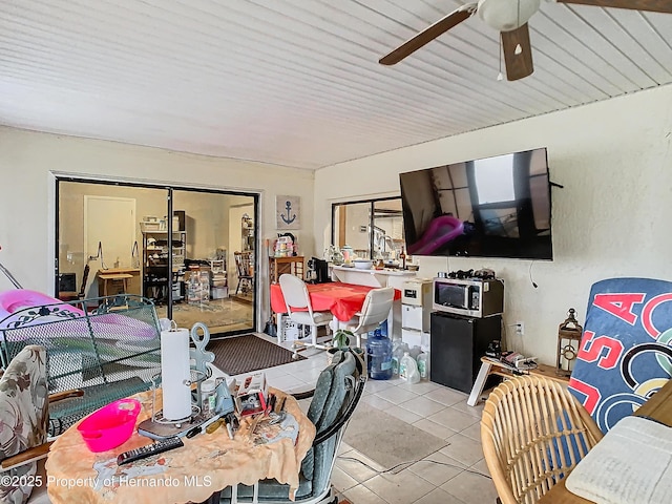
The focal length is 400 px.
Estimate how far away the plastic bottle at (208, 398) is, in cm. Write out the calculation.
Edge pixels: (207, 378), (208, 414)
Real size ≈ 15.8 cm
Apparent size = √((208 - 207)² + (414 - 378)²) = 36 px
Distance = focal length · real size / apparent size = 400 · 15.8 / 36 = 175.6 cm
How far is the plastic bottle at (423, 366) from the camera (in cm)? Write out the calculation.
Edge pixels: (422, 351), (423, 379)
Real size ≈ 29.2 cm
Apparent size = √((423 - 422)² + (379 - 351)²) = 28 px
Distance = focal length · real size / apparent size = 400 · 29.2 / 28 = 417.1 cm
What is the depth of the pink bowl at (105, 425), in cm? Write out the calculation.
Edge pixels: (82, 439), (141, 406)
Real size ≈ 25.5 cm
Apparent size = √((141 - 82)² + (439 - 406)²) = 68 px
Distance = focal length · real size / apparent size = 400 · 25.5 / 68 = 150.0 cm
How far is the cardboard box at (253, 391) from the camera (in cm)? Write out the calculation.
Edge pixels: (252, 374), (252, 415)
Real size ≈ 18.1 cm
Apparent size = 415 - 374 = 41 px
Distance = focal length · real size / apparent size = 400 · 18.1 / 41 = 176.6 cm
